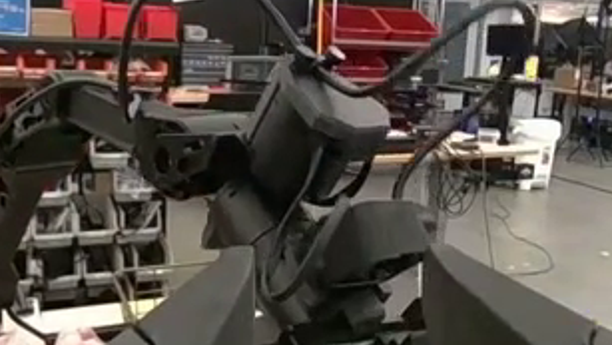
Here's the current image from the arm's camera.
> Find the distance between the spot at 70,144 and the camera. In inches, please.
23.3 inches
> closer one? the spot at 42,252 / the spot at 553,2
the spot at 42,252
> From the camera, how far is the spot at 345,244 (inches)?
13.8 inches
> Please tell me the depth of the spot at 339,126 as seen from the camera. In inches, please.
14.0 inches
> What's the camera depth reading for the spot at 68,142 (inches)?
23.2 inches
